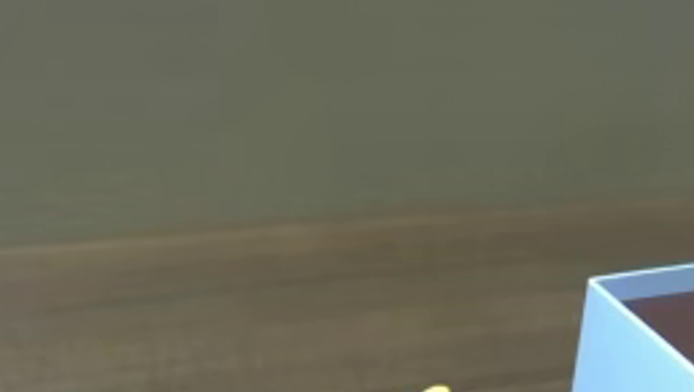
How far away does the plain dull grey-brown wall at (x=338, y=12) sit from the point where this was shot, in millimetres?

596 millimetres or so.

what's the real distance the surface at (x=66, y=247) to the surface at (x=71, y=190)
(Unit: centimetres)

My estimate is 3.8 centimetres.

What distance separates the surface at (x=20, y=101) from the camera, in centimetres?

57.6 centimetres, roughly.

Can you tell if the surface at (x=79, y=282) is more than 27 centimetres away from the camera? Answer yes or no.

Yes.

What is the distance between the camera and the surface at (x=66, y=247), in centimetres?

Its depth is about 60.3 centimetres.

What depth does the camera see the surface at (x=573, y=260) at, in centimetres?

It's roughly 58.2 centimetres from the lens.

